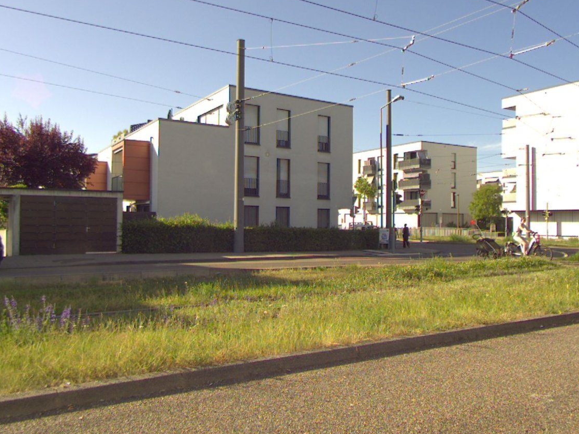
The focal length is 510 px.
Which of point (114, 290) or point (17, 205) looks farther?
point (17, 205)

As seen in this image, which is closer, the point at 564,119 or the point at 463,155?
the point at 564,119

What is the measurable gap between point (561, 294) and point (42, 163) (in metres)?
24.2

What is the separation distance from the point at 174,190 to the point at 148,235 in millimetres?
5272

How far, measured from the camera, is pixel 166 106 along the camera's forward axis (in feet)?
103

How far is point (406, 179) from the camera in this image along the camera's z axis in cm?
7741

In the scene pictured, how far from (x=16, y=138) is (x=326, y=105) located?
61.3ft

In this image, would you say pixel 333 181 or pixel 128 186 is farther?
pixel 333 181

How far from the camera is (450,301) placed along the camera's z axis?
8321 mm

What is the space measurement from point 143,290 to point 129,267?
4.97 meters

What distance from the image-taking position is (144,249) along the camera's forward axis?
866 inches

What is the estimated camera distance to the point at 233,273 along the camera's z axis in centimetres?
1300

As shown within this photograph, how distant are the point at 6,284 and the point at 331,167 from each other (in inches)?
978

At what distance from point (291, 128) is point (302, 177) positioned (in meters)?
3.01

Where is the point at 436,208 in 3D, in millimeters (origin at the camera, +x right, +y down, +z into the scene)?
(21975, -1217, 78746)

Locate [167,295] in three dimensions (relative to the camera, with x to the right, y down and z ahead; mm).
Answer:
(-2286, 1407, 9414)

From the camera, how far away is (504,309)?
749 centimetres

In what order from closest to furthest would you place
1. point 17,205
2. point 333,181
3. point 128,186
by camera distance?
point 17,205, point 128,186, point 333,181

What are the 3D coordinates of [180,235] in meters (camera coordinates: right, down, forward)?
(-5.02, 0.79, 22.94)

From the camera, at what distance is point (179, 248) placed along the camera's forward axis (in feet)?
75.4

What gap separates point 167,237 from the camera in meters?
22.6

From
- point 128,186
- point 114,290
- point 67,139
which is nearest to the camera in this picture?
point 114,290

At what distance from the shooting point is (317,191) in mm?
32947
